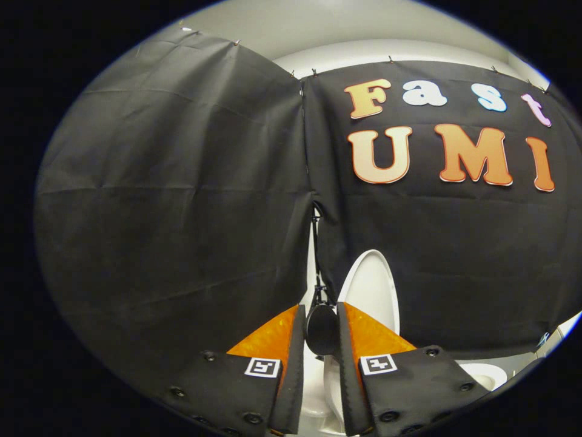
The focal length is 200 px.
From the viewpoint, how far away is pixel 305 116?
108.0cm

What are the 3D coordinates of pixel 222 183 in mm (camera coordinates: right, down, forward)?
(-278, -157, 736)

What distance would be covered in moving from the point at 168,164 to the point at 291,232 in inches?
29.25

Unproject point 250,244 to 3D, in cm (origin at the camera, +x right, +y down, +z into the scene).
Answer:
(-18.6, 13.1, 86.2)

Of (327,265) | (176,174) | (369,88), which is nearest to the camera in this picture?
(176,174)

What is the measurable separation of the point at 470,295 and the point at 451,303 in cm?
11.8

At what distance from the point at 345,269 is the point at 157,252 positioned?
1.02 m

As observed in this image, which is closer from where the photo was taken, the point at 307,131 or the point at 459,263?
the point at 459,263

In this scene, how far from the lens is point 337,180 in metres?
1.07

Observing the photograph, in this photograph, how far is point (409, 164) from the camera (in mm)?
753

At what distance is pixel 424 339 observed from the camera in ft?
2.36

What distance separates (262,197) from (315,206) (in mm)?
395

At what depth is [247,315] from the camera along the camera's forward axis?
2.741ft

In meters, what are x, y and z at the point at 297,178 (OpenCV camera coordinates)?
(0.036, -0.258, 1.089)

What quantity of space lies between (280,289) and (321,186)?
707mm

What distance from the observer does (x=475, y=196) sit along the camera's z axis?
1.810ft

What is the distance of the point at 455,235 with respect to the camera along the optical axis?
0.64 metres

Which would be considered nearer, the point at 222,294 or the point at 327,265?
the point at 222,294

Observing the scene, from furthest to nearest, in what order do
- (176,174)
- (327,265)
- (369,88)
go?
(327,265) > (369,88) > (176,174)

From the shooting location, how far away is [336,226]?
1108 millimetres

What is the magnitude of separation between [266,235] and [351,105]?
94.3 centimetres

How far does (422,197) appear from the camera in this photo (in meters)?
0.73
